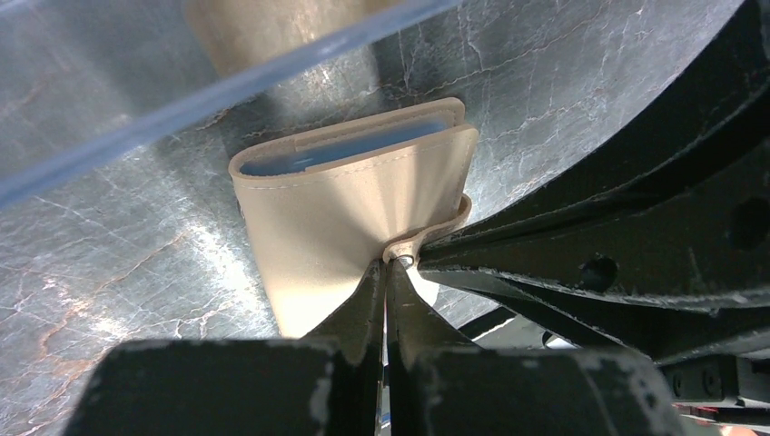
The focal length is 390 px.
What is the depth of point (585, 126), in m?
0.178
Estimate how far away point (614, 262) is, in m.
0.083
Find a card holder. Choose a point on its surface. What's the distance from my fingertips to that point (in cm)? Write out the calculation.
Where the fingertips would meet: at (386, 268), depth ≈ 14.9 cm
Card holder: at (349, 186), depth ≈ 11.7 cm
Forward = object depth − fingertip depth = 11.7 − 14.9 = -3.2 cm
Right of the fingertips ≈ -1.0 cm
Down from the fingertips ≈ -2.8 cm
Total distance = √(forward² + right² + down²) = √((-3.2)² + (-1.0)² + (-2.8)²) = 4.4 cm
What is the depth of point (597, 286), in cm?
8.6
